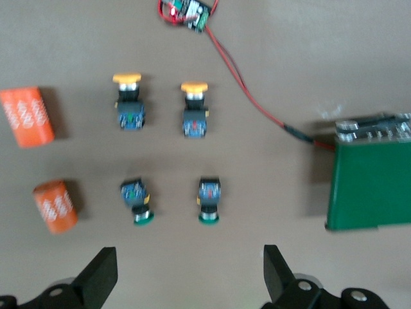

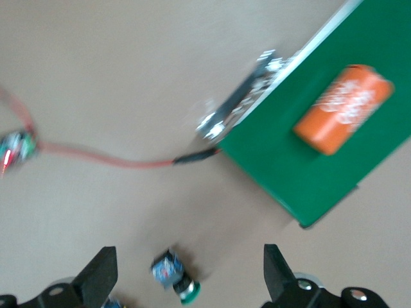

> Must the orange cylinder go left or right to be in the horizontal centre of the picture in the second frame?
Left
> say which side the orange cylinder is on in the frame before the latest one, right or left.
Left
